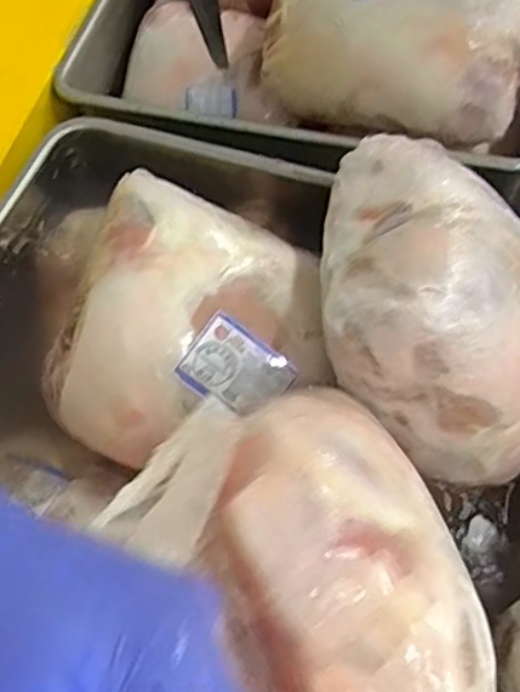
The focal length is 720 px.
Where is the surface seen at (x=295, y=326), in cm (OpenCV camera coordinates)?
(3.6, -2.0, 73.7)

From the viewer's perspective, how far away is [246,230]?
763 millimetres

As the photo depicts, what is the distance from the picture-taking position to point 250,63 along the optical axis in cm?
104.9

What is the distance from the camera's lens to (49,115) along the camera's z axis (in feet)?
3.25

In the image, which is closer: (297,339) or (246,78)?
(297,339)

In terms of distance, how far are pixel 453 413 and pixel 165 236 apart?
0.32 m

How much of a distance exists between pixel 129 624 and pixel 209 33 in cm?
97.8

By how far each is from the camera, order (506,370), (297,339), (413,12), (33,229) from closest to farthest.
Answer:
(506,370) → (297,339) → (413,12) → (33,229)

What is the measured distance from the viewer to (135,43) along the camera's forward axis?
1.12 metres

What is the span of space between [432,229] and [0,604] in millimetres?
523

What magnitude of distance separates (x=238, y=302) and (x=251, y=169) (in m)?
0.29

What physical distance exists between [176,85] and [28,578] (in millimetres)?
997

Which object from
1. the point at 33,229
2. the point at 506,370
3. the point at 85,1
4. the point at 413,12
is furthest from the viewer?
the point at 85,1

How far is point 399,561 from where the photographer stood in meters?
0.48

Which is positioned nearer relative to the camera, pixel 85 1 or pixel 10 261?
pixel 10 261

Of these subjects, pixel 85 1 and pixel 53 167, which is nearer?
pixel 53 167

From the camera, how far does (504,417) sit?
2.207 feet

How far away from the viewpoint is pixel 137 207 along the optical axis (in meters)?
0.73

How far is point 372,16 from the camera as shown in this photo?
86.1 cm

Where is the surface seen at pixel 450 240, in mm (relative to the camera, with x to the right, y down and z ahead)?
(164, -91, 613)

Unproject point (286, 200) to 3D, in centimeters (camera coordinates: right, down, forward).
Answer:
(3.6, -19.3, 94.9)

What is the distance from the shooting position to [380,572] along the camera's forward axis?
0.47m

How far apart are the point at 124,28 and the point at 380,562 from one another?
3.046ft
